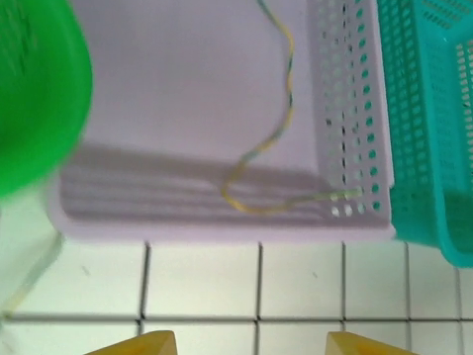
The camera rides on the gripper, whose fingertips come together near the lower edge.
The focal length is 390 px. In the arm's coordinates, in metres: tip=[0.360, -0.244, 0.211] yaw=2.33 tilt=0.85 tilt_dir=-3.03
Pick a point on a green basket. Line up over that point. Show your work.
Green basket: at (11, 65)
Where the gripper would land: (76, 305)
Offset right in the image ~ -0.053 m
Offset up in the image ~ 0.147 m
Image right, in the arm's axes = (cos(yaw), sin(yaw)) = (cos(2.33), sin(2.33)) = (-0.688, 0.725)
Image up, in the arm's axes = (-sin(yaw), cos(yaw)) = (-0.725, -0.688)
Move = offset right * image right + offset up * image up = -0.053 * (-0.688, 0.725) + 0.147 * (-0.725, -0.688) = (-0.070, -0.140) m
Target = tip + move = (0.360, -0.244) + (-0.070, -0.140) = (0.290, -0.384) m
Length of the move = sqrt((-0.070)**2 + (-0.140)**2) = 0.157 m
Lined up already (within 0.02 m)? 0.157 >= 0.02, so no
